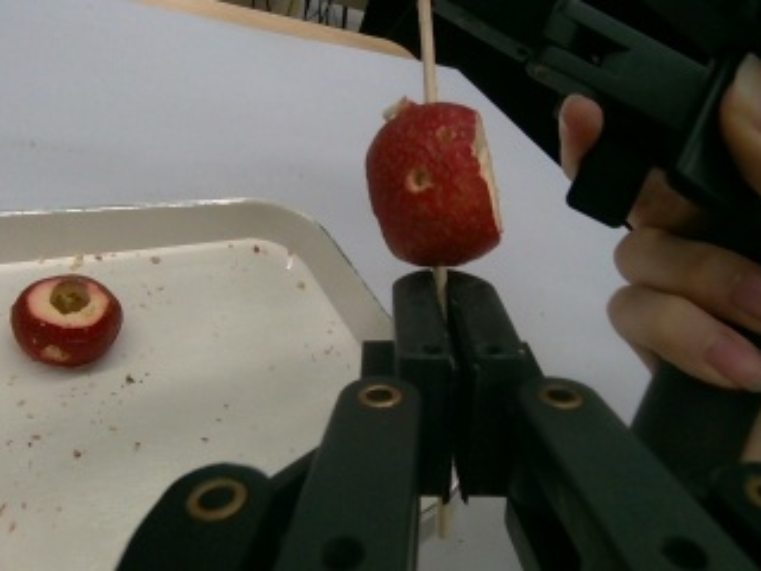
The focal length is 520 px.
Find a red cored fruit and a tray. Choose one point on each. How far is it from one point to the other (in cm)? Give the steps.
Red cored fruit: pixel (67, 310), depth ≈ 15.8 cm
Tray: pixel (51, 448), depth ≈ 14.2 cm
Gap in the image plane ≈ 3.8 cm
Depth gap = 15.8 − 14.2 = 1.6 cm
Distance = √(gap in the image plane² + depth gap²) = √(3.8² + 1.6²) = 4.1 cm
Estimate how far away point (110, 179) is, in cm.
23.1
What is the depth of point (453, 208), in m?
0.077
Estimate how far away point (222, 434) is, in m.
0.166
